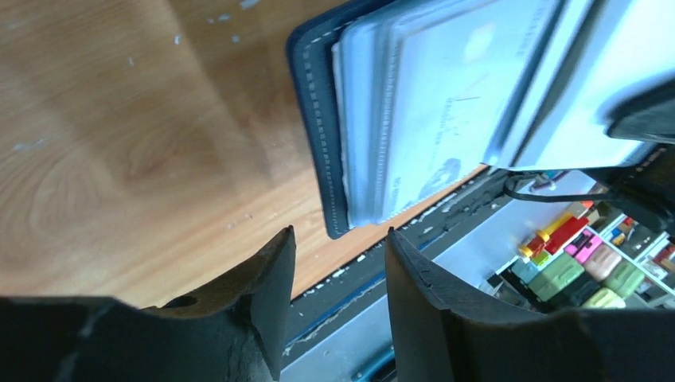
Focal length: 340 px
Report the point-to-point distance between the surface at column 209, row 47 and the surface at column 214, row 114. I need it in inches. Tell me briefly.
approx 1.0 inches
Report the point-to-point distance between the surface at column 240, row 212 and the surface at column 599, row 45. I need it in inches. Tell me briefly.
approx 6.2 inches
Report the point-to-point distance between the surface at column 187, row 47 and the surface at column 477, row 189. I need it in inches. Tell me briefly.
approx 12.1 inches
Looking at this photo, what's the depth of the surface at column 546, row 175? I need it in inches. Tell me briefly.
Roughly 16.2 inches.
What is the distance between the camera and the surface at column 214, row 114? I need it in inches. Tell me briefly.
I'd say 5.0 inches.
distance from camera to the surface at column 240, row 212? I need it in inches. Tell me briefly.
It's about 6.7 inches away.
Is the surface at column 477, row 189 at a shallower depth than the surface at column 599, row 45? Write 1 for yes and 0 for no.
0
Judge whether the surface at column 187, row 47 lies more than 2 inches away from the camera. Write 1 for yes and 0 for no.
1
